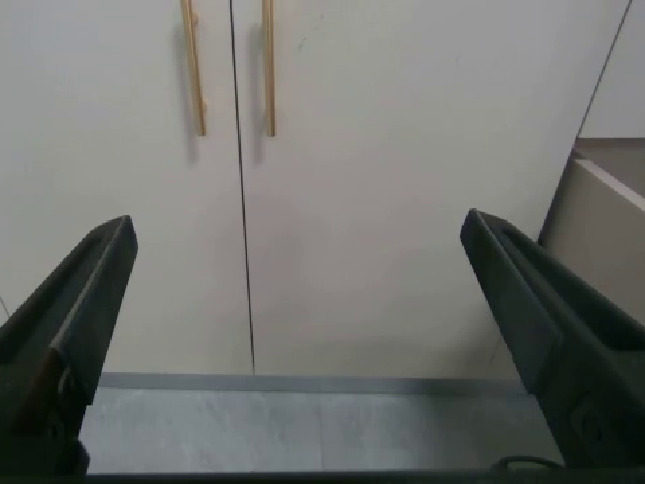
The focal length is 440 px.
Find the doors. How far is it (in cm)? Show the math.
Position in the image: (378, 162)
Opposite edges: (244, 185), (555, 189)
Apparent size = sqrt((555 - 244)**2 + (189 - 185)**2) = 311 px
True size ~ 40.1 cm
Distance = focal length * true size / apparent size = 440 * 40.1 / 311 = 56.7 cm
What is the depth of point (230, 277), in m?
0.668
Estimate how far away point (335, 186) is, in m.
0.570
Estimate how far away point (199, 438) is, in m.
0.827
